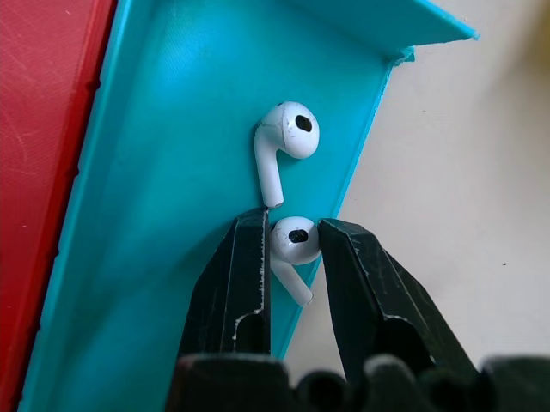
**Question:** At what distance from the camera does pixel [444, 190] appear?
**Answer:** 124 millimeters

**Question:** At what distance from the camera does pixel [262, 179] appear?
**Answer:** 98 millimeters

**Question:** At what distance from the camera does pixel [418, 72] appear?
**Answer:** 110 millimeters

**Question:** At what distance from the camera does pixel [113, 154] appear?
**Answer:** 82 millimeters

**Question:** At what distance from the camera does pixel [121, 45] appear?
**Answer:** 66 millimeters

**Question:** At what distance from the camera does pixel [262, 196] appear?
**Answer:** 101 millimeters

